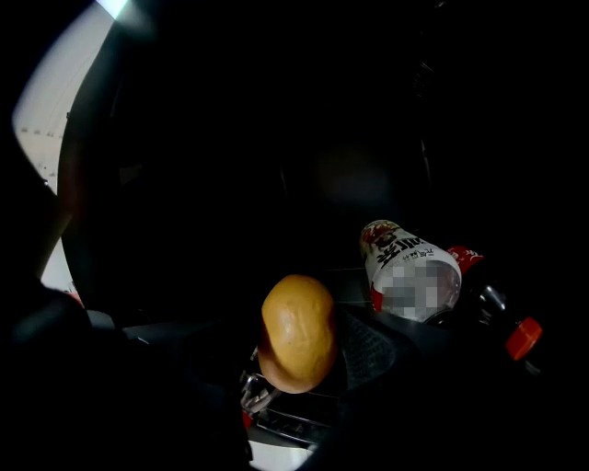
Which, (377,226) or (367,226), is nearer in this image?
(377,226)

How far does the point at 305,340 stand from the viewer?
7.2 cm

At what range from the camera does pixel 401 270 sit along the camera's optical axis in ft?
0.310

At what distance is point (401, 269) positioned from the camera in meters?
0.095

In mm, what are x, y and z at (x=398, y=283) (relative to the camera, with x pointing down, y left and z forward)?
(38, -82, 95)

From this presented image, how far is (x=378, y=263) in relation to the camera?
12.7cm

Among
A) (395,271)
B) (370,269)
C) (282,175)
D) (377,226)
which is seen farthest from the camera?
(282,175)

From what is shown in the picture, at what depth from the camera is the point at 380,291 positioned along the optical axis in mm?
108

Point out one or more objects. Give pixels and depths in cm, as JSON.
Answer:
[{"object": "labelled cup", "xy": [410, 271], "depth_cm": 9.0}]

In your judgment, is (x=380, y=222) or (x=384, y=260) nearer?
(x=384, y=260)

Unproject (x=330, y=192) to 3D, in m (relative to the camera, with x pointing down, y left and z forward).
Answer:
(-0.091, -0.070, 0.275)

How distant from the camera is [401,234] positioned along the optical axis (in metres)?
0.146

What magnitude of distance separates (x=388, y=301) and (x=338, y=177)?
0.778 ft

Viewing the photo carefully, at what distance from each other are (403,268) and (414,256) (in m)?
0.014

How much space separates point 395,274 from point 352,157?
0.234m

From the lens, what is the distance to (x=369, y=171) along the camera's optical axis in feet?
0.769

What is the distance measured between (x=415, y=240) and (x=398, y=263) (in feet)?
0.138

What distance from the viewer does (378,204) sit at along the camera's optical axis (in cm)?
24.5
